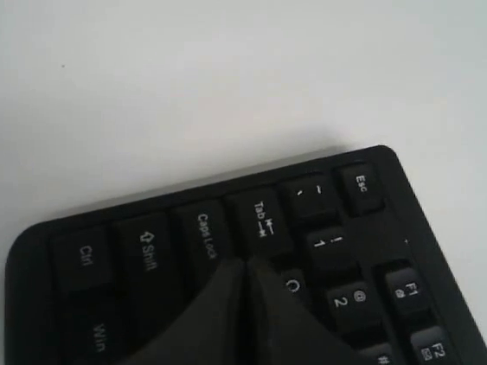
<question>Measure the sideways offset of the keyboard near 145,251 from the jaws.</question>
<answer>left 3.1cm</answer>
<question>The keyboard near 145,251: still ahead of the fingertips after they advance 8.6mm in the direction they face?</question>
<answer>yes</answer>
